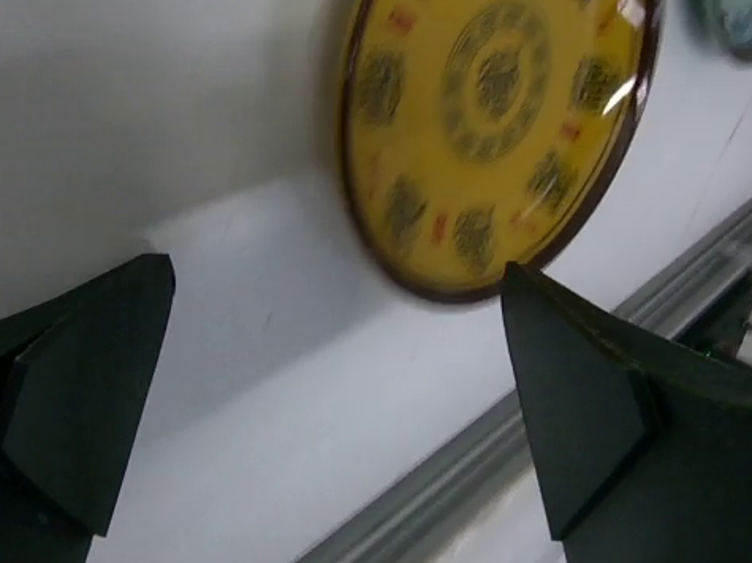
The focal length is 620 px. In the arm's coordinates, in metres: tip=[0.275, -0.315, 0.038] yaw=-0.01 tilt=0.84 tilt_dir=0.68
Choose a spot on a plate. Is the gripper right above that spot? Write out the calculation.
Plate: pixel (499, 64)
Where the gripper would land: (268, 235)
Gap right in the picture ≈ 0.087 m
Gap up in the picture ≈ 0.037 m
Picture right, in the arm's axes = (cos(yaw), sin(yaw)) = (cos(-0.01), sin(-0.01)) = (1.000, -0.010)
Picture up, in the arm's axes = (-sin(yaw), cos(yaw)) = (0.010, 1.000)
Move = gap right × picture right + gap up × picture up = 0.087 × (1.000, -0.010) + 0.037 × (0.010, 1.000) = (0.087, 0.036) m
Target = tip + move = (0.275, -0.315) + (0.087, 0.036) = (0.362, -0.279) m
Distance to move = √(0.087² + 0.036²) = 0.094 m
Lined up (within 0.02 m)? 0.094 ≥ 0.02, so no
